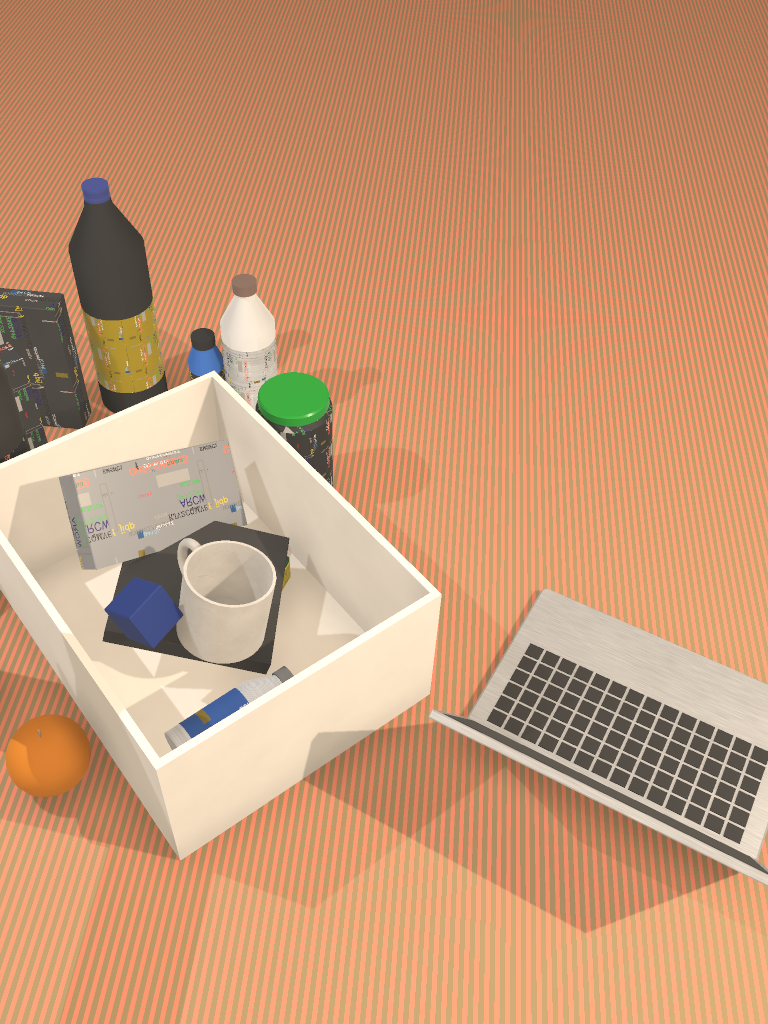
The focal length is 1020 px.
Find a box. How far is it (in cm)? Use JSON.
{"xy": [150, 502], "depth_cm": 106.4}
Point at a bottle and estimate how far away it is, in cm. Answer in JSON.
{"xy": [248, 340], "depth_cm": 124.7}
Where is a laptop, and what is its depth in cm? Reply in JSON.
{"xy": [632, 727], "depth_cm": 104.0}
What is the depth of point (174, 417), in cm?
115.1
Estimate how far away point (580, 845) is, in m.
0.964
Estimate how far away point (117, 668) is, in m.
1.078
